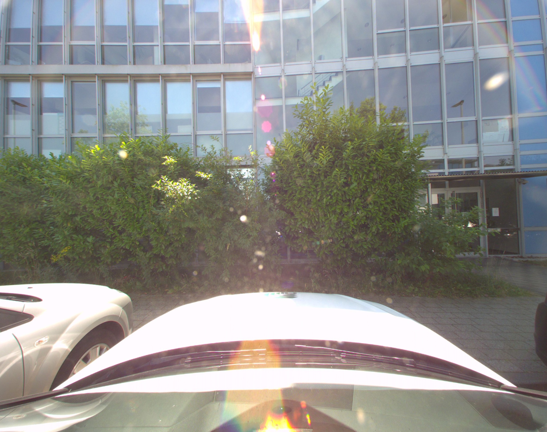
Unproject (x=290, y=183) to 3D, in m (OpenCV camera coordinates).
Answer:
(0.25, -0.60, 3.96)

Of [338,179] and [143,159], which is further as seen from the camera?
[143,159]

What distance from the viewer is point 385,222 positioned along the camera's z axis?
4239 millimetres

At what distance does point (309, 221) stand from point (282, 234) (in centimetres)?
106

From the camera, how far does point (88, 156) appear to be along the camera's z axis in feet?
13.6

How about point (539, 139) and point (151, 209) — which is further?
point (539, 139)

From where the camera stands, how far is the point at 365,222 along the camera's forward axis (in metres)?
3.96

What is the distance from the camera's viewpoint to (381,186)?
3822 millimetres

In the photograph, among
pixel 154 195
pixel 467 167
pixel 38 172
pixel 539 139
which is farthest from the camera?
pixel 467 167

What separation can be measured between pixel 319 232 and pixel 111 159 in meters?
4.30

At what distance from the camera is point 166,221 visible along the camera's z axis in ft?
13.3

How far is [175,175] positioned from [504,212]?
11.5 meters

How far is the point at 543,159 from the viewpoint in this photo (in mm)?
7456

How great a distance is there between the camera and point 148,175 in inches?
160

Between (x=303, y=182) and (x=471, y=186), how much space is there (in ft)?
33.6

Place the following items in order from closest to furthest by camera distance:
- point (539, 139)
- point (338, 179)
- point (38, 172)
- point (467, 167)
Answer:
point (338, 179) → point (38, 172) → point (539, 139) → point (467, 167)

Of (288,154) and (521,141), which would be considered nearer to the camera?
(288,154)

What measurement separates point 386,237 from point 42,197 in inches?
299

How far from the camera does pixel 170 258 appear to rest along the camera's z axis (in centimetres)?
443

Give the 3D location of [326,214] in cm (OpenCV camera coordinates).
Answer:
(90, 0, 379)

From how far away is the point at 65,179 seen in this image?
4229 mm

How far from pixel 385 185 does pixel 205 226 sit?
356 cm

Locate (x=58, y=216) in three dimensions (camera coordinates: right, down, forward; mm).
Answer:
(-4999, 44, 4684)
